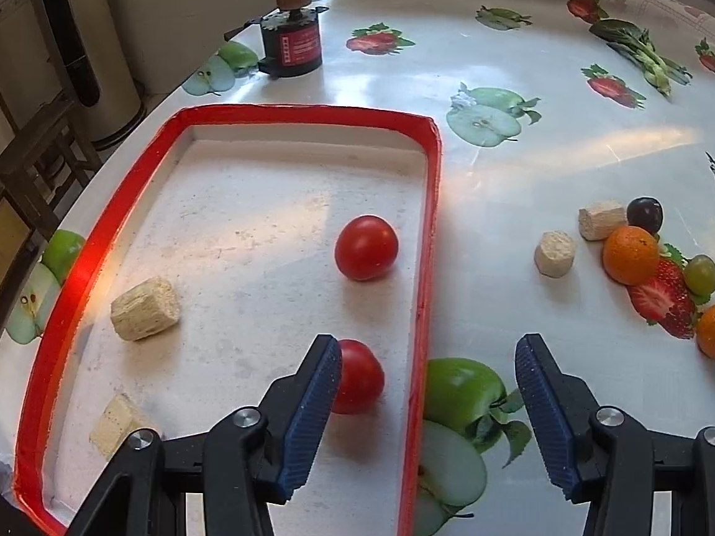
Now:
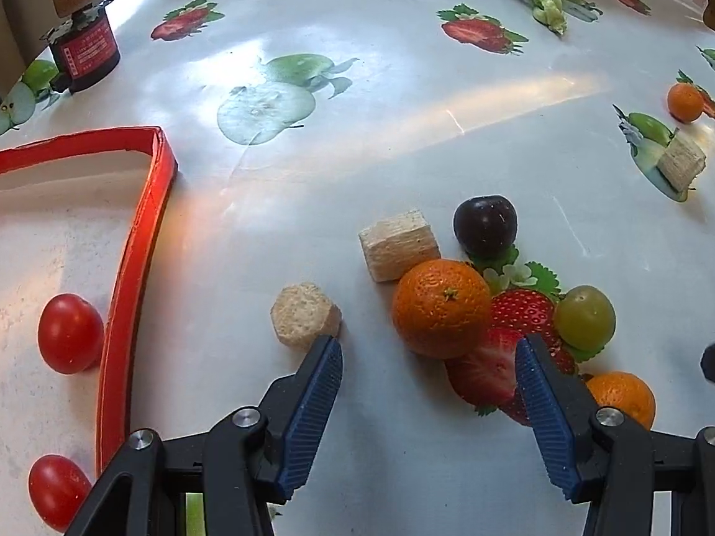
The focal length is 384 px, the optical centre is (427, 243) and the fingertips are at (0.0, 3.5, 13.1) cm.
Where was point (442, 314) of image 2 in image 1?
[641, 251]
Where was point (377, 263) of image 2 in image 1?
[596, 225]
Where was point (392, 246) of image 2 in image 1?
[605, 216]
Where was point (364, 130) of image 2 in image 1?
[558, 149]
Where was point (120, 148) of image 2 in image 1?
[383, 127]
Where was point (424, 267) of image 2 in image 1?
[624, 229]
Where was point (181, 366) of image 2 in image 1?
[461, 281]
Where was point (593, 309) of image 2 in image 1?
[708, 267]
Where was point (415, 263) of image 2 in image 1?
[616, 228]
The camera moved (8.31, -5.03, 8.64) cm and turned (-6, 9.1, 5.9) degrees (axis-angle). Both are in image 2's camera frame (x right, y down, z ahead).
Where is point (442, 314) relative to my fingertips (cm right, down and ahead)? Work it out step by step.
In image 1: (641, 251)
Lens distortion: too large to triangulate
Estimated depth ~ 12.4 cm
Right of the camera = (x - centre x) * depth / focal length = (442 - 427) * 12.4 / 384 = 0.5 cm
Down from the camera = (y - centre y) * depth / focal length = (314 - 243) * 12.4 / 384 = 2.3 cm
From the fingertips = (right, down, depth) - fingertips = (0.5, 2.3, 12.4) - (0.0, 3.5, 13.1) = (0.5, -1.2, -0.7) cm
Would closing now pinch that exact spot? maybe
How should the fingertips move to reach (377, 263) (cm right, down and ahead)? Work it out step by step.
In image 1: (596, 225)
Lens distortion: too large to triangulate
Estimated depth ~ 14.3 cm
Right of the camera = (x - centre x) * depth / focal length = (377 - 427) * 14.3 / 384 = -1.9 cm
Down from the camera = (y - centre y) * depth / focal length = (263 - 243) * 14.3 / 384 = 0.7 cm
From the fingertips = (right, down, depth) - fingertips = (-1.9, 0.7, 14.3) - (0.0, 3.5, 13.1) = (-1.9, -2.8, 1.2) cm
Would closing now pinch that exact spot? no
